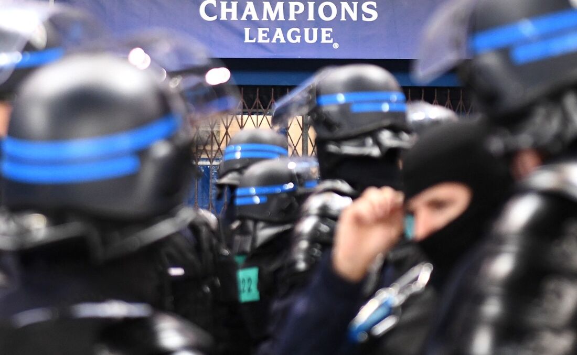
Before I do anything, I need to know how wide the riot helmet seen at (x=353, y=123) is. About 0.29 metres.
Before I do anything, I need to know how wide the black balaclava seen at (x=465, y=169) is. About 0.21 metres.
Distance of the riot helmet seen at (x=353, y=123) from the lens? About 3.26 metres.
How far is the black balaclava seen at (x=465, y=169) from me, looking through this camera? About 2.45 metres.
